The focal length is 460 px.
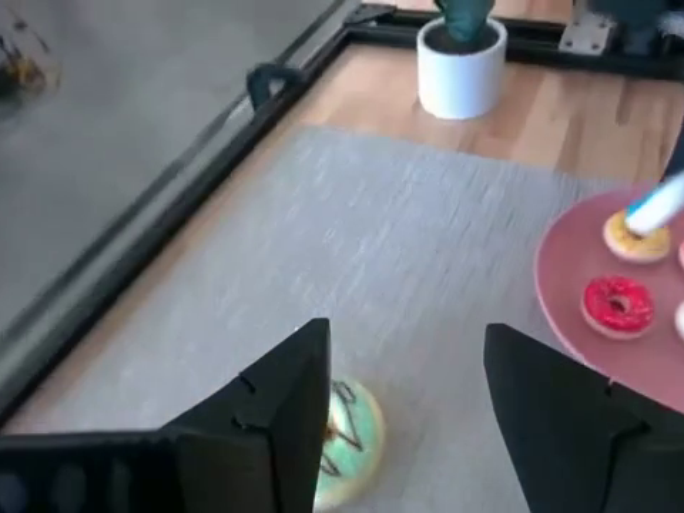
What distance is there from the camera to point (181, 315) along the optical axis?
1.320 feet

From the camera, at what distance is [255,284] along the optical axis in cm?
41.1

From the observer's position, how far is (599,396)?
0.067 metres

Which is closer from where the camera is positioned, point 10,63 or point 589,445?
point 589,445

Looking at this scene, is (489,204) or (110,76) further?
(110,76)

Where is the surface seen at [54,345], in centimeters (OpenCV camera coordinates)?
(-23.3, 7.3, 38.8)

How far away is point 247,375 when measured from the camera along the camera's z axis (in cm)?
7.7

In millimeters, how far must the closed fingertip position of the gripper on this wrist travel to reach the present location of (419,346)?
246

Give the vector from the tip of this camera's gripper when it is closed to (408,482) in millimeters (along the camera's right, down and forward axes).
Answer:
(25, 123, 179)

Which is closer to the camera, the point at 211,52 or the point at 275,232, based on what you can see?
the point at 275,232

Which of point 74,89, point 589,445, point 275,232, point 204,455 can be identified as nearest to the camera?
point 204,455

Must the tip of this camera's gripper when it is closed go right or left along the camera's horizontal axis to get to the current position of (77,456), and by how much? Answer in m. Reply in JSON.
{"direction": "left", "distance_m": 0.037}

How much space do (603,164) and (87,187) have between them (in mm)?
2215

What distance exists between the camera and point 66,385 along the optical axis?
377mm

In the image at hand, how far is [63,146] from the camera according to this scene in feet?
7.795

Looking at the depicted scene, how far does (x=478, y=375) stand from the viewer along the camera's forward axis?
1.062ft

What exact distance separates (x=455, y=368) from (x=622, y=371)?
0.113 metres

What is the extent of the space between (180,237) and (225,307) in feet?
0.351

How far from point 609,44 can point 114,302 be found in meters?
0.610

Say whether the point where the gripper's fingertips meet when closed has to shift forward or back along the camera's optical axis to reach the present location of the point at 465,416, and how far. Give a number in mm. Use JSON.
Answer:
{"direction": "forward", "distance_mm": 199}

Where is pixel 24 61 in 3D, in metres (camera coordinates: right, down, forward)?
(-1.943, -1.196, 2.953)

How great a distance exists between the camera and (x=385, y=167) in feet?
1.578

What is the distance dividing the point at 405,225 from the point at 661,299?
21.4cm

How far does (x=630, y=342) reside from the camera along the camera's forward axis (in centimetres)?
31.3

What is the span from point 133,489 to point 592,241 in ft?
1.301

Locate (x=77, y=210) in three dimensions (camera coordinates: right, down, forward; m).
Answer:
(-1.135, -0.199, 2.054)

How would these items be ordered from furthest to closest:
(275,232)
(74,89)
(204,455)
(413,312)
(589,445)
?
(74,89), (275,232), (413,312), (589,445), (204,455)
